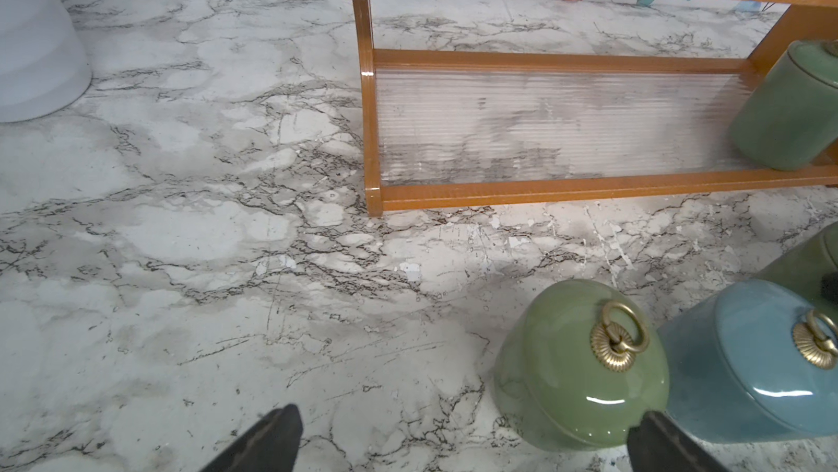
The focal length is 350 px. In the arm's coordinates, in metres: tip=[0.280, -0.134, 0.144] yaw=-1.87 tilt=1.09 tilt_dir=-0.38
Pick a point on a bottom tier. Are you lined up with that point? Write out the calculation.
Bottom tier: at (496, 128)
Spot straight below the gripper: (427, 459)
Offset right in the picture ≈ 0.055 m
Offset up in the picture ≈ 0.263 m
Picture right, in the arm's axes = (cos(yaw), sin(yaw)) = (cos(-1.87), sin(-1.87)) = (-0.295, -0.956)
Picture up, in the arm's axes = (-sin(yaw), cos(yaw)) = (0.956, -0.295)
Move = offset right × picture right + offset up × picture up = 0.055 × (-0.295, -0.956) + 0.263 × (0.956, -0.295) = (0.235, -0.130) m
Goal = tip + move = (0.280, -0.134) + (0.235, -0.130) = (0.515, -0.264) m
Length of the move = √(0.235² + (-0.130)²) = 0.269 m
Lined up (within 0.02 m)? 0.269 ≥ 0.02, so no
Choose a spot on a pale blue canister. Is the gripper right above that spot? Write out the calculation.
Pale blue canister: at (765, 376)
Spot straight below the gripper: (427, 459)
Offset right in the picture ≈ 0.158 m
Offset up in the picture ≈ 0.028 m
Picture right, in the arm's axes = (cos(yaw), sin(yaw)) = (cos(-1.87), sin(-1.87)) = (-0.295, -0.956)
Picture up, in the arm's axes = (-sin(yaw), cos(yaw)) = (0.956, -0.295)
Move = offset right × picture right + offset up × picture up = 0.158 × (-0.295, -0.956) + 0.028 × (0.956, -0.295) = (-0.020, -0.159) m
Goal = tip + move = (0.280, -0.134) + (-0.020, -0.159) = (0.260, -0.293) m
Length of the move = √((-0.020)² + (-0.159)²) = 0.160 m
Lined up (within 0.02 m)? 0.160 ≥ 0.02, so no
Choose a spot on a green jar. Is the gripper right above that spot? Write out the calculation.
Green jar: at (824, 84)
Spot straight below the gripper: (427, 459)
Offset right in the picture ≈ 0.301 m
Offset up in the picture ≈ 0.236 m
Picture right, in the arm's axes = (cos(yaw), sin(yaw)) = (cos(-1.87), sin(-1.87)) = (-0.295, -0.956)
Picture up, in the arm's axes = (-sin(yaw), cos(yaw)) = (0.956, -0.295)
Move = offset right × picture right + offset up × picture up = 0.301 × (-0.295, -0.956) + 0.236 × (0.956, -0.295) = (0.137, -0.357) m
Goal = tip + move = (0.280, -0.134) + (0.137, -0.357) = (0.417, -0.491) m
Length of the move = √(0.137² + (-0.357)²) = 0.382 m
Lined up (within 0.02 m)? 0.382 ≥ 0.02, so no
